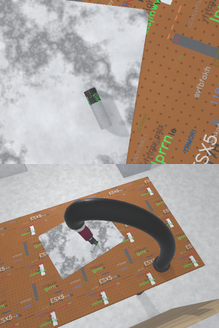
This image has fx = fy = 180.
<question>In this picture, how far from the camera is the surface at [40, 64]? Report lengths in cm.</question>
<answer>32.1 cm</answer>
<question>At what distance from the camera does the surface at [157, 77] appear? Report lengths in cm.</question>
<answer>32.1 cm</answer>
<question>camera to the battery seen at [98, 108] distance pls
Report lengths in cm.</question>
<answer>29.5 cm</answer>
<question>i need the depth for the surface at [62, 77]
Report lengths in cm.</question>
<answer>32.0 cm</answer>
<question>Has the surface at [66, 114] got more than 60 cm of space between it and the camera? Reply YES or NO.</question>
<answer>NO</answer>
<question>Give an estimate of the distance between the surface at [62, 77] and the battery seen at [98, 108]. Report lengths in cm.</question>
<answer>8.7 cm</answer>
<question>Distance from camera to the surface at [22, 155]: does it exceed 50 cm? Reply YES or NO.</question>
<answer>NO</answer>
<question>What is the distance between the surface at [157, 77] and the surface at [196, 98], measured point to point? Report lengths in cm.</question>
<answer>7.5 cm</answer>
